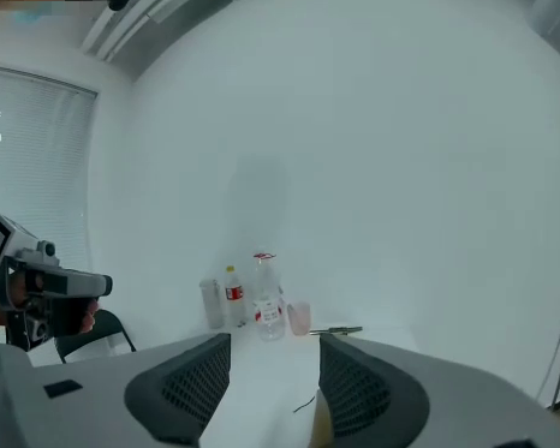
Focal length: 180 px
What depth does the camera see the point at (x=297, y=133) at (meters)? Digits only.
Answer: 0.624
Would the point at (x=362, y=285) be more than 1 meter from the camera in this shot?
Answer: No
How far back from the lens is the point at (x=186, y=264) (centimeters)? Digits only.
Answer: 75.4
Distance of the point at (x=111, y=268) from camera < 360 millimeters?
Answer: No
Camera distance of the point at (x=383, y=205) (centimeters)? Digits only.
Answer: 52.3
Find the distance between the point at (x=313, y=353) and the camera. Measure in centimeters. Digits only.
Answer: 44.6
